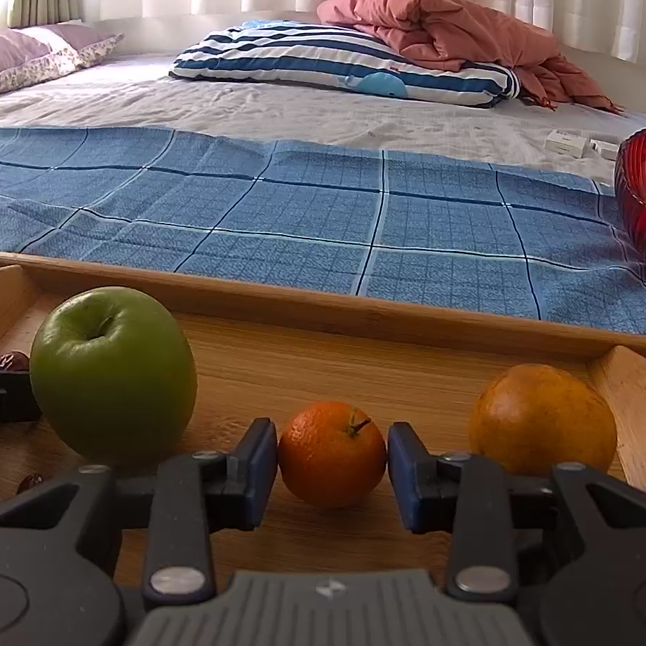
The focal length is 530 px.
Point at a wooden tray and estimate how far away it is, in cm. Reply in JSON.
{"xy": [311, 300], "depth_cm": 25.3}
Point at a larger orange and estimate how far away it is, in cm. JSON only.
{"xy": [543, 419], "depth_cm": 15.2}
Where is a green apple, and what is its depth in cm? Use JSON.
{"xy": [113, 377], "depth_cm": 15.1}
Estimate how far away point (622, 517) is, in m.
0.073
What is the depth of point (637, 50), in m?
1.269
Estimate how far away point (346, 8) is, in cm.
105.0
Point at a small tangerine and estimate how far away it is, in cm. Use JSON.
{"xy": [332, 454], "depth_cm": 13.4}
